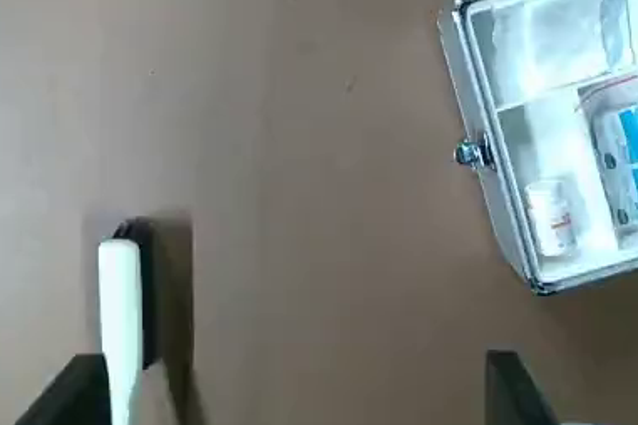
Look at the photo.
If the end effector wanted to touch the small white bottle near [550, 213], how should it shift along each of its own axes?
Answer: right by 177 millimetres, down by 53 millimetres, forward by 361 millimetres
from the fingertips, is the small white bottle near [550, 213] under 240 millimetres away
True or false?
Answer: false
